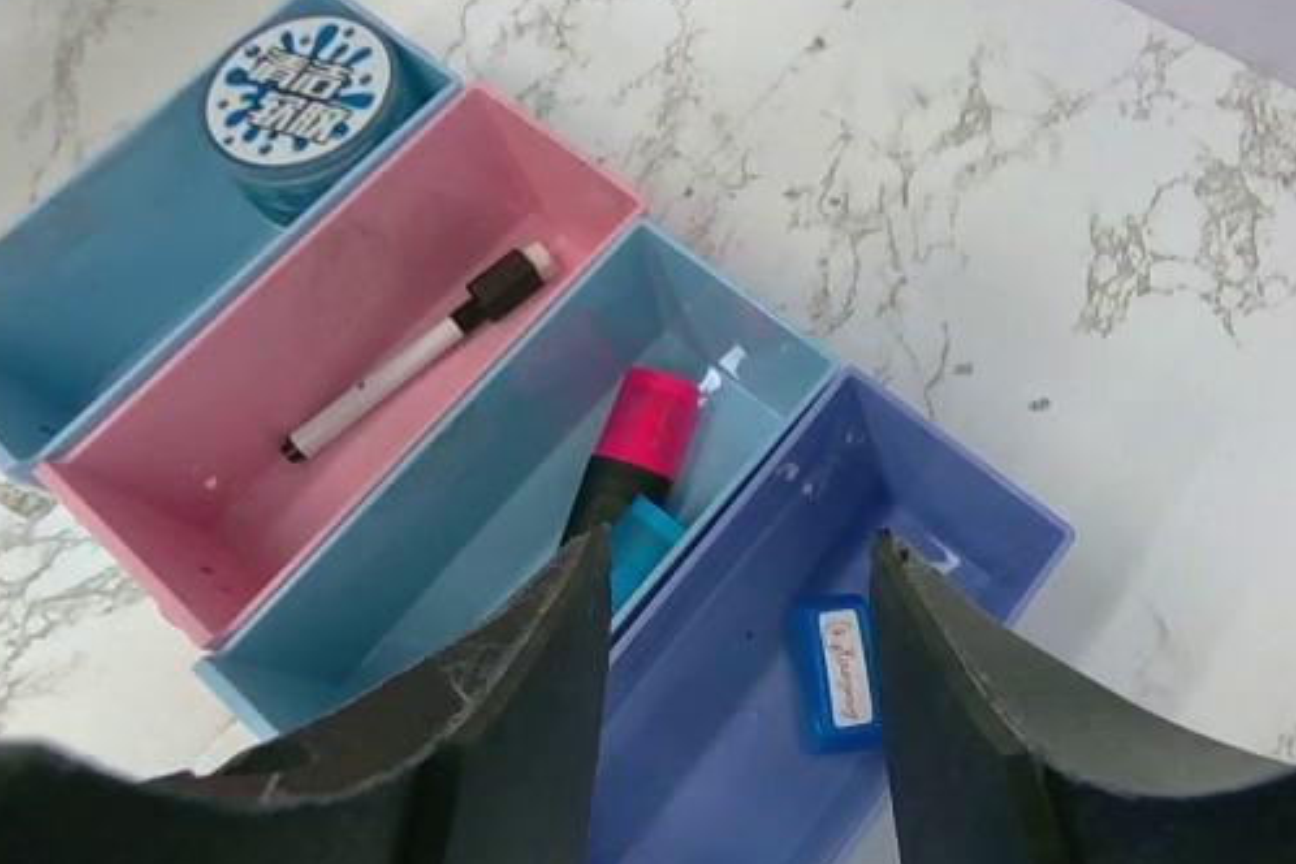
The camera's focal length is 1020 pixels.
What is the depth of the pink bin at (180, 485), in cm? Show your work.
Real span: about 16.7 cm
Edge pixels: (122, 562), (549, 136)
Span in the image = sqrt((549 - 122)^2 + (562 - 136)^2) = 603 px
Distance from the camera = focal length * real span / span in the image = 1020 * 16.7 / 603 = 28.2 cm
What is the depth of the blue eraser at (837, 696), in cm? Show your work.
Real span: about 3.9 cm
Edge pixels: (825, 600), (845, 749)
Span in the image = sqrt((845 - 825)^2 + (749 - 600)^2) = 150 px
Distance from the camera = focal length * real span / span in the image = 1020 * 3.9 / 150 = 26.5 cm
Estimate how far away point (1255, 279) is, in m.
0.361
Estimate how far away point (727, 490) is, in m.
0.263
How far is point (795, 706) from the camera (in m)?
0.310
